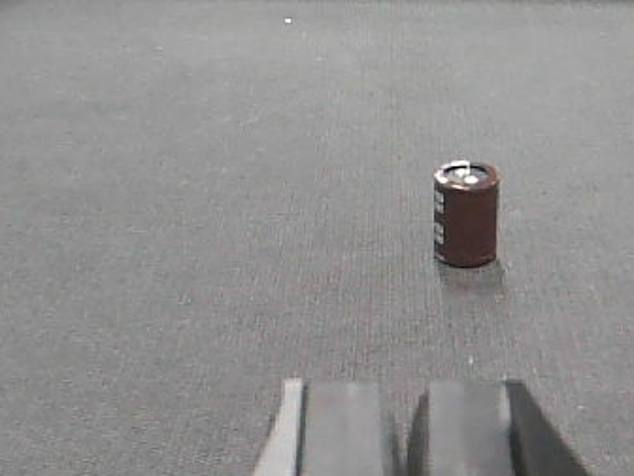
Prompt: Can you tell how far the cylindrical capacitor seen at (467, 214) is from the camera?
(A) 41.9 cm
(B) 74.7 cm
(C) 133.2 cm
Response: A

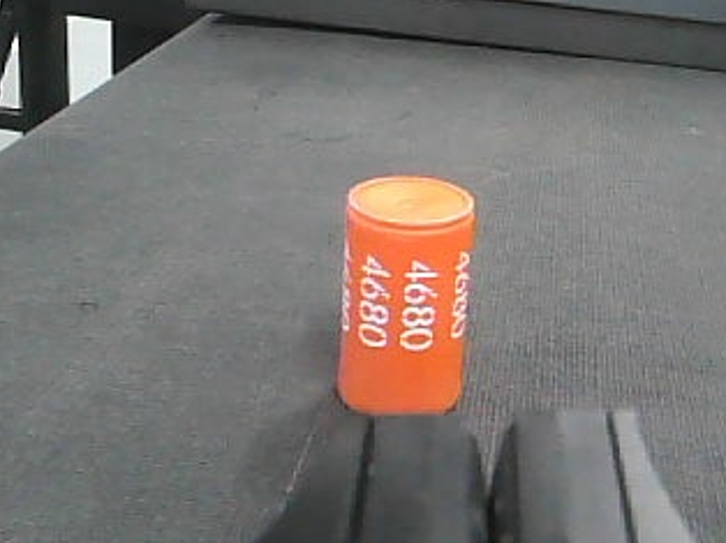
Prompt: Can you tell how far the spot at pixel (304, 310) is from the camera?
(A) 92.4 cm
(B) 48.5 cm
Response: B

